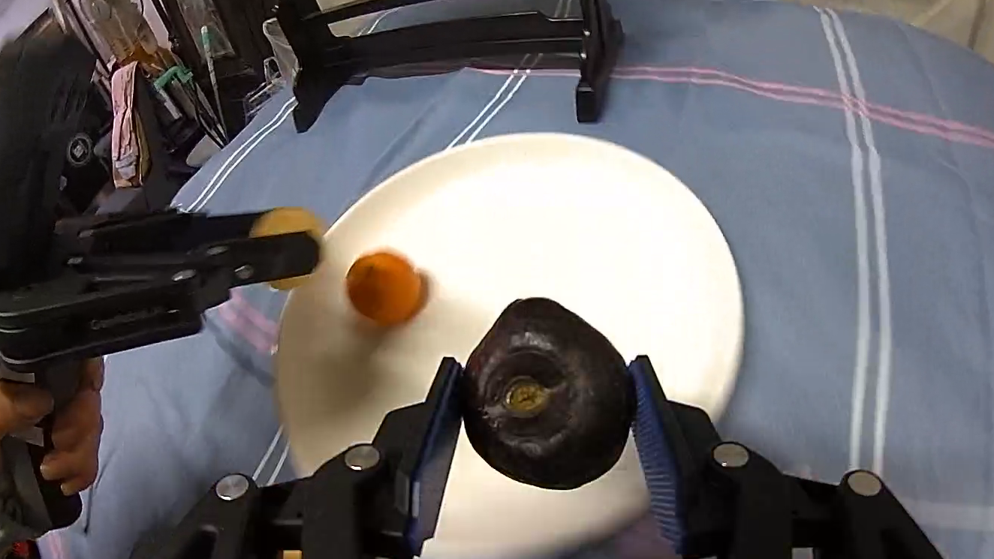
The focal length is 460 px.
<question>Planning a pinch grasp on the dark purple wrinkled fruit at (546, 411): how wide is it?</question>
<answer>Approximately 1.8 inches.</answer>
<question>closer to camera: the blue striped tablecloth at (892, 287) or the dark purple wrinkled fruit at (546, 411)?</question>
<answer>The dark purple wrinkled fruit.</answer>
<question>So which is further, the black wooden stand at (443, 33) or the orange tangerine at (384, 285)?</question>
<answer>The black wooden stand.</answer>
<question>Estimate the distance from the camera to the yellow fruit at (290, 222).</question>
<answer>Approximately 6.9 inches.</answer>
